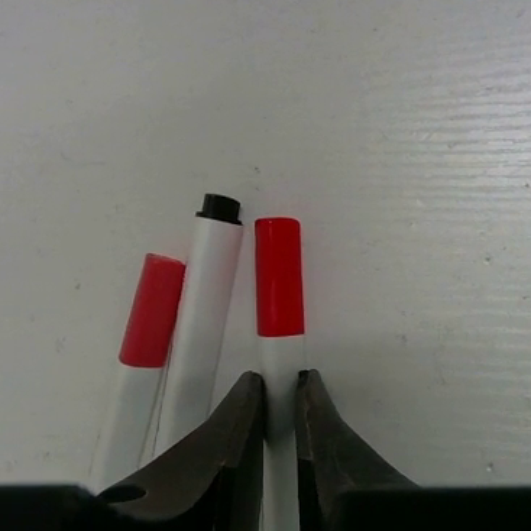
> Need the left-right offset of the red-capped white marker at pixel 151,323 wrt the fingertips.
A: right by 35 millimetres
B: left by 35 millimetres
B: left by 35 millimetres
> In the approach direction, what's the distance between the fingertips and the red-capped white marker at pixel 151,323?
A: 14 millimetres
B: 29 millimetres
A: 14 millimetres
